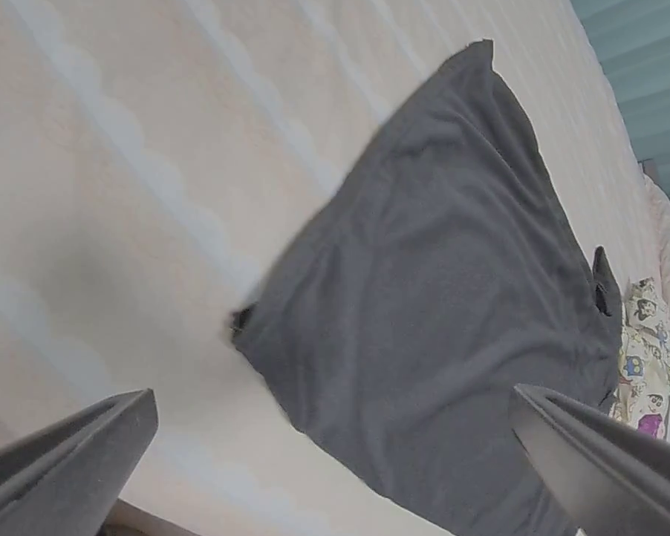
How far is the surface at (654, 75) from me, looking through this camera in cm? -> Close to 117.5 cm.
Would the surface at (116, 80) be more than 9.6 cm from the camera in this shot? -> Yes
Could you estimate how far the surface at (23, 73) is from the camera in cm? -> Its depth is about 11.3 cm.
